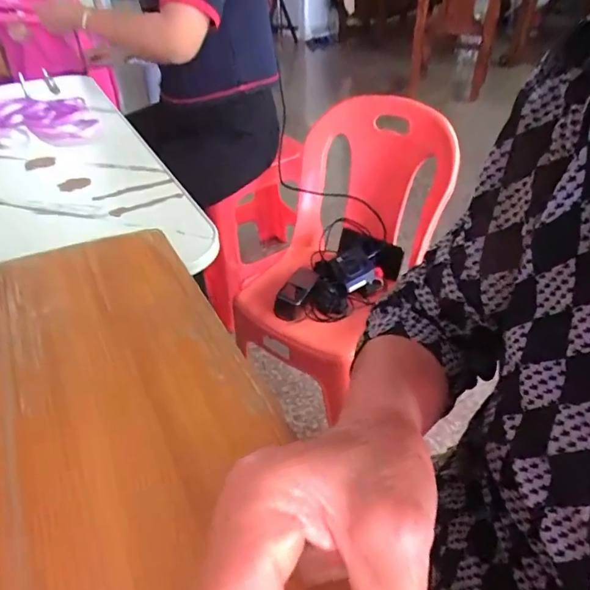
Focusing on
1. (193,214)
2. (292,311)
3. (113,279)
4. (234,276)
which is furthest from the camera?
(234,276)

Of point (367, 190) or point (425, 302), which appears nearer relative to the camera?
point (425, 302)

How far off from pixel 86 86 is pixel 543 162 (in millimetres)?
924

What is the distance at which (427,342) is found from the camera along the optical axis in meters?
0.30

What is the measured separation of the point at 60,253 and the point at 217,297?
90.6 cm

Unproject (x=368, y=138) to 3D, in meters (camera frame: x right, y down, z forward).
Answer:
(0.159, -0.338, 1.013)

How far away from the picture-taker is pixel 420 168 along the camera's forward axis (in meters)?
0.96

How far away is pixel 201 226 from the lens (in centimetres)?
52.8

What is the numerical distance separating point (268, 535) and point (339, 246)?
961 millimetres

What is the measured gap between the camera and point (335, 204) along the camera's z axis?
1072 millimetres

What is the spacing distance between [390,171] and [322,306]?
1.092 feet

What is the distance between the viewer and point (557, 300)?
0.752 ft

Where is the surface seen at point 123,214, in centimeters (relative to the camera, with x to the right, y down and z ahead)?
(-20.3, -9.6, 55.6)

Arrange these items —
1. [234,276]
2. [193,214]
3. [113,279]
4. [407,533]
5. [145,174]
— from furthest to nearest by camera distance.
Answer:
[234,276]
[145,174]
[193,214]
[113,279]
[407,533]

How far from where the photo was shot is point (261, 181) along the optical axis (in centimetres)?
119.1

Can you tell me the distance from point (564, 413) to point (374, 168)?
0.89 meters

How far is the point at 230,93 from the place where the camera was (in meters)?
1.03

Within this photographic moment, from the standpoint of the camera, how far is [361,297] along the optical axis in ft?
3.30

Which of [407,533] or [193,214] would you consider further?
[193,214]

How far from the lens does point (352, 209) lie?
1.06 m

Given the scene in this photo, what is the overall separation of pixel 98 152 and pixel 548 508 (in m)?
0.70

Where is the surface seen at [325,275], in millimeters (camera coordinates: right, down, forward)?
(66, -41, 996)

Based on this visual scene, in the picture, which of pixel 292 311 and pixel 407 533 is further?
pixel 292 311
